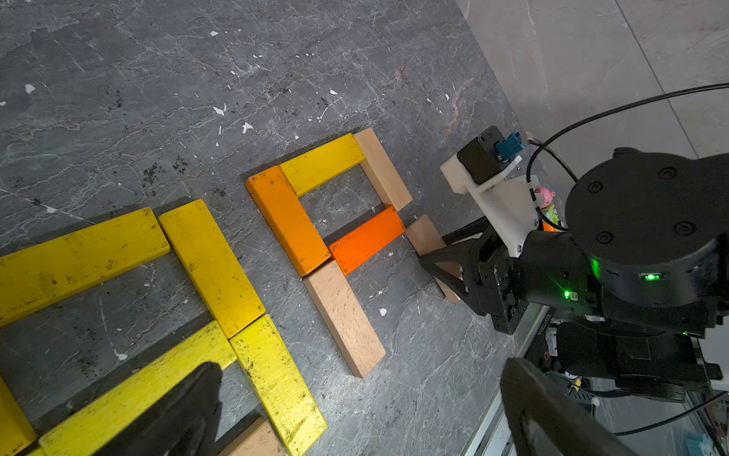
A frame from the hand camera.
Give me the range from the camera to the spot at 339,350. 25.3 cm
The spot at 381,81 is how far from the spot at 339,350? 30.2 cm
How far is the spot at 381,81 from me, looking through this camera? 37.2 cm
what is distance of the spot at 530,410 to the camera 8.4 cm
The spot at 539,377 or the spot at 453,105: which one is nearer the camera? The spot at 539,377
